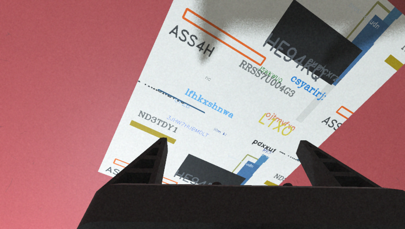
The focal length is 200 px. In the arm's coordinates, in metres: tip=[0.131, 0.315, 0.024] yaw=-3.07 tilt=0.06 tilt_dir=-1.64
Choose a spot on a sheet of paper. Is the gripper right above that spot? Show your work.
Sheet of paper: at (254, 84)
Spot straight below the gripper: (224, 107)
Gap right in the image ≈ 0.028 m
Gap up in the image ≈ 0.026 m
Image right, in the arm's axes = (cos(yaw), sin(yaw)) = (cos(-3.07), sin(-3.07)) = (-0.997, -0.072)
Image up, in the arm's axes = (-sin(yaw), cos(yaw)) = (0.072, -0.997)
Move = gap right × image right + gap up × image up = 0.028 × (-0.997, -0.072) + 0.026 × (0.072, -0.997) = (-0.026, -0.028) m
Goal = tip + move = (0.131, 0.315) + (-0.026, -0.028) = (0.105, 0.287) m
Distance to move = √((-0.026)² + (-0.028)²) = 0.038 m
Lined up (within 0.02 m)? 0.038 ≥ 0.02, so no
